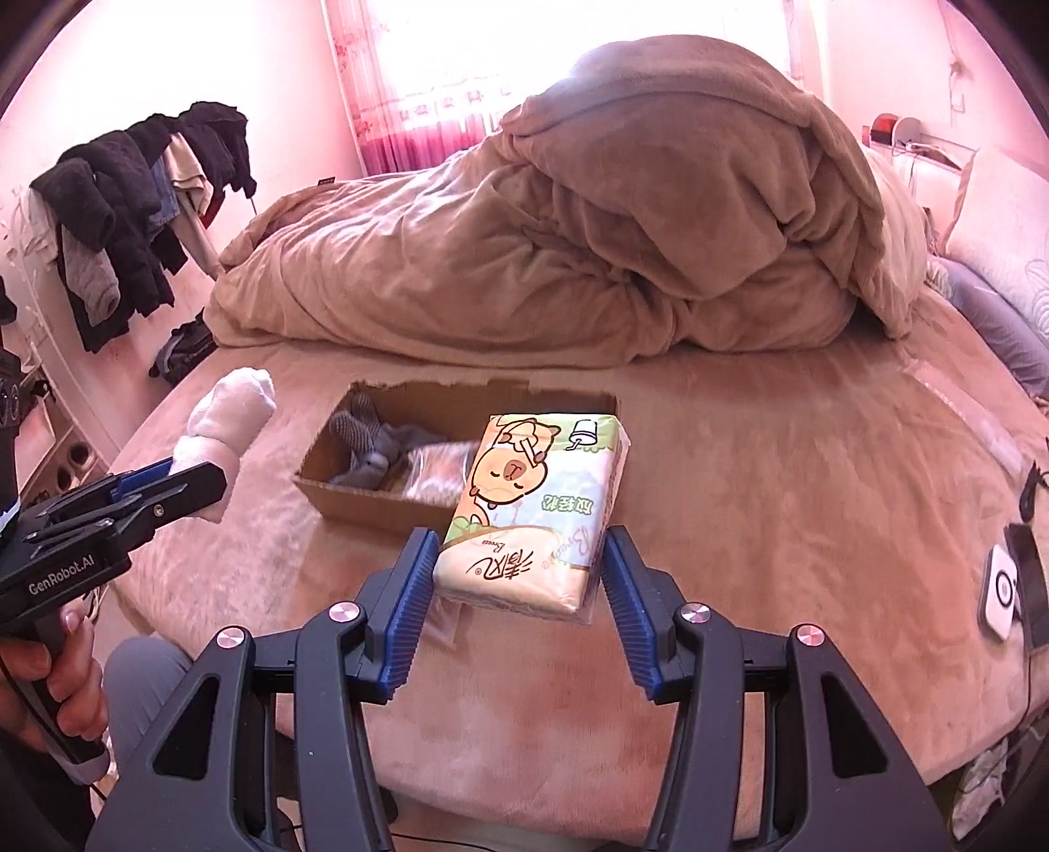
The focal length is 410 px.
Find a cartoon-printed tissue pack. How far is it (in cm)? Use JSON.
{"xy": [538, 503], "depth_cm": 10.8}
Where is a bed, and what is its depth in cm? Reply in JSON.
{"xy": [752, 472], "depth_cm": 31.6}
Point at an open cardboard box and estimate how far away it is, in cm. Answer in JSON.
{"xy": [341, 497], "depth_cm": 28.9}
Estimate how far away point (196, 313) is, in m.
1.457
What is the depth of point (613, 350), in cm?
45.6
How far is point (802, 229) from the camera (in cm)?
32.2
